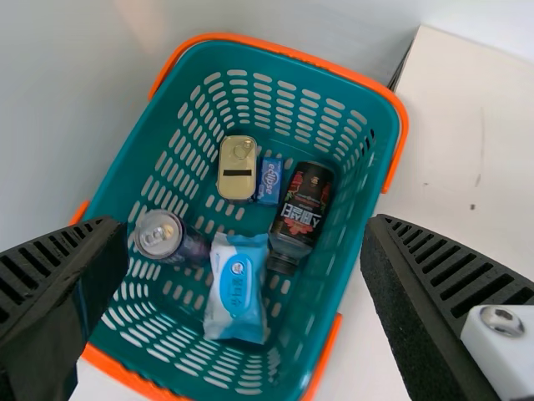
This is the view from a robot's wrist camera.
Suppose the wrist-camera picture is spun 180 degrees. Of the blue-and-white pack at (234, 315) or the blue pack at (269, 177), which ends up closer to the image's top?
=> the blue-and-white pack
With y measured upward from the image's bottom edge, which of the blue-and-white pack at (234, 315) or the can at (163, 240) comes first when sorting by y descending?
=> the can
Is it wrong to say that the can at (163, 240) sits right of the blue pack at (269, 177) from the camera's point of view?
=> yes
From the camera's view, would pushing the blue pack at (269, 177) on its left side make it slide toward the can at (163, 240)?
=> no
